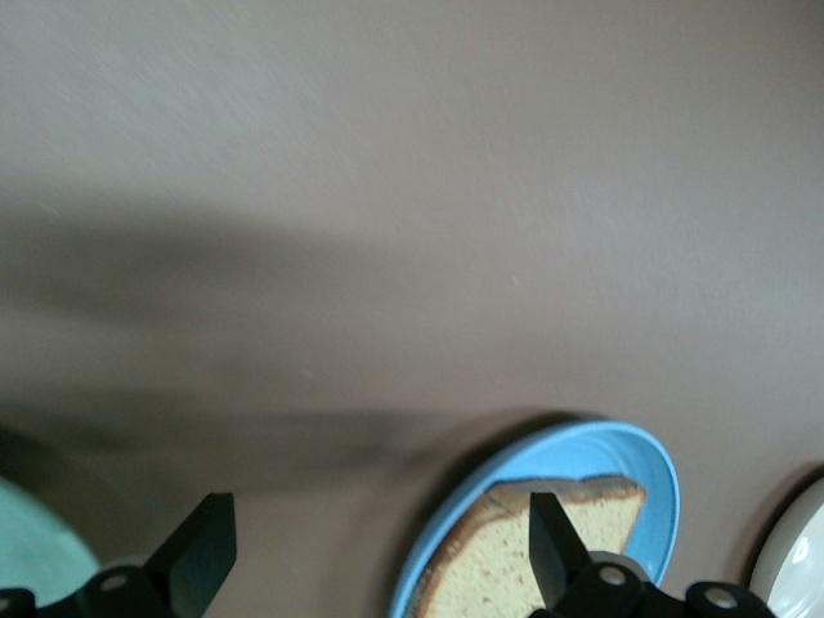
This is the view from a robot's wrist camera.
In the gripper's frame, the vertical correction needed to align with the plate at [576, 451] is 2.0 cm down.
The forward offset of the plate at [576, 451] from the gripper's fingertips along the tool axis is 10.2 cm.
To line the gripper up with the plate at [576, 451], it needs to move 9.6 cm to the right.
